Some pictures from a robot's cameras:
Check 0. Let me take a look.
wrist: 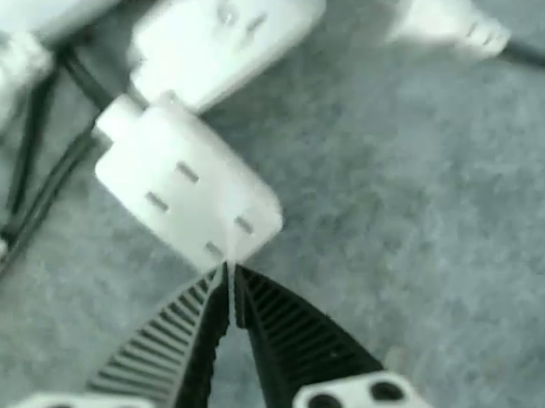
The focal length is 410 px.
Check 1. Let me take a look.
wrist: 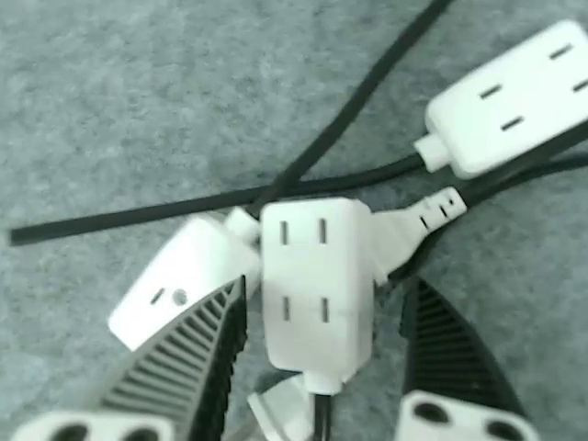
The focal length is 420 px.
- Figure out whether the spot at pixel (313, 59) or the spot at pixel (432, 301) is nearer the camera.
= spot at pixel (432, 301)
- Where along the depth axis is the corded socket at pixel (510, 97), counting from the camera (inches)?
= 5.4
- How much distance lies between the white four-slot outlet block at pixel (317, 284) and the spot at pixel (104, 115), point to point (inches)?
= 4.3
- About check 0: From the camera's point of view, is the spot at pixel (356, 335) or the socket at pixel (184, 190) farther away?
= spot at pixel (356, 335)
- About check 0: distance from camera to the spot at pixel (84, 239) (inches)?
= 4.6
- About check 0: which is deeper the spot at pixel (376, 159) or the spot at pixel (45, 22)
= spot at pixel (376, 159)
